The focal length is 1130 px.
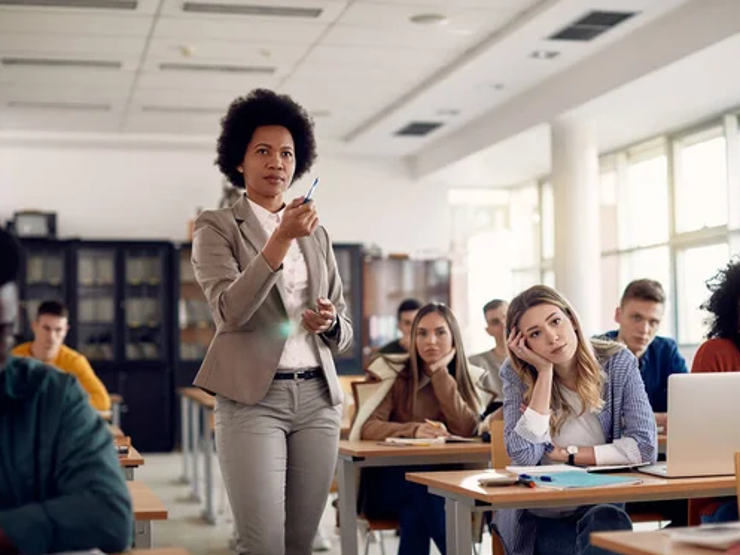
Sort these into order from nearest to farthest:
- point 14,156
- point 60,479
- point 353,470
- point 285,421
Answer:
1. point 60,479
2. point 285,421
3. point 353,470
4. point 14,156

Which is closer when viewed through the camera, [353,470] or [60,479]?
[60,479]

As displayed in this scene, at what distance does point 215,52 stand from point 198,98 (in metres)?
1.66

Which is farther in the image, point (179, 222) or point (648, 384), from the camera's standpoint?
point (179, 222)

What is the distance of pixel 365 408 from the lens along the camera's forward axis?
4549mm

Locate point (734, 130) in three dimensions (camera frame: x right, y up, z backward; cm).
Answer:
(292, 118, -901)

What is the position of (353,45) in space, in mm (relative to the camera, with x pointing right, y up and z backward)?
(-120, 1699, -8269)

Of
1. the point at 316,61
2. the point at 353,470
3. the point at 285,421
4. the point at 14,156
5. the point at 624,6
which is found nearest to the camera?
the point at 285,421

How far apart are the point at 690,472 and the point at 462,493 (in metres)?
0.65

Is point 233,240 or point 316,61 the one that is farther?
point 316,61

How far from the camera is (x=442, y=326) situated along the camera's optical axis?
4.69 metres

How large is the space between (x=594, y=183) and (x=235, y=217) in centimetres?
700

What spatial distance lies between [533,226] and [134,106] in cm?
495

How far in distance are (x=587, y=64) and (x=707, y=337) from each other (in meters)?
4.69

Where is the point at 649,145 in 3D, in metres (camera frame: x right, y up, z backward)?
(2.55, 1.21, -10.27)

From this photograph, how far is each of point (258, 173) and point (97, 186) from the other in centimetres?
946

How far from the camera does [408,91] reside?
9929 mm

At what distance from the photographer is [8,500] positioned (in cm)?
167

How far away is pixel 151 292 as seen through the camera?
12.0m

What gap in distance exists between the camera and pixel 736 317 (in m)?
4.17

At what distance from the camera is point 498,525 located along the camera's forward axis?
10.8 feet

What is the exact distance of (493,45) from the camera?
317 inches

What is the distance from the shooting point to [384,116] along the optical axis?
10.8 metres
